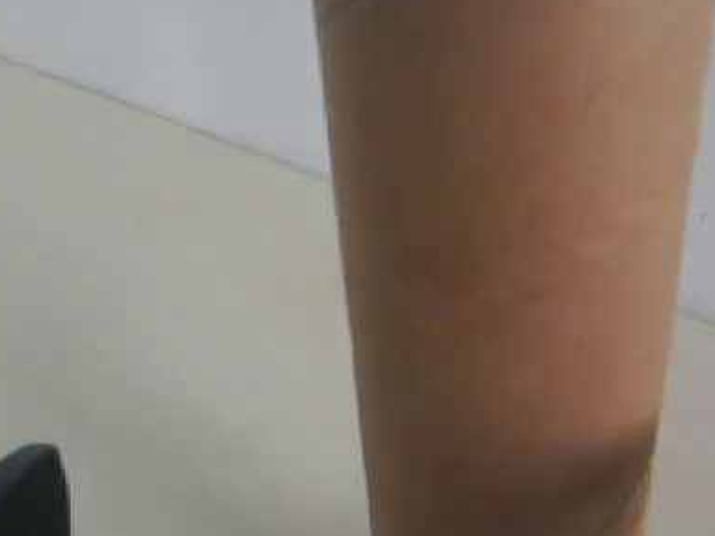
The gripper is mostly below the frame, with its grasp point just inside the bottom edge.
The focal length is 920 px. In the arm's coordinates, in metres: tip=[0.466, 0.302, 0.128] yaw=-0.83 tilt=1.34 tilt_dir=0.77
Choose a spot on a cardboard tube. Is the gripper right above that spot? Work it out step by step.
Cardboard tube: at (518, 6)
Spot straight below the gripper: below the image
Error right in the image: about 0.016 m
Error up in the image: about 0.006 m
Image right, in the arm's axes = (cos(yaw), sin(yaw)) = (cos(-0.83), sin(-0.83)) = (0.675, -0.738)
Image up, in the arm's axes = (-sin(yaw), cos(yaw)) = (0.738, 0.675)
Move = error right * image right + error up * image up = 0.016 * (0.675, -0.738) + 0.006 * (0.738, 0.675) = (0.015, -0.008) m
Goal = tip + move = (0.466, 0.302) + (0.015, -0.008) = (0.481, 0.294) m
Length of the move = sqrt(0.015^2 + (-0.008)^2) = 0.017 m
Lined up (within 0.02 m)? 0.017 < 0.02, so yes
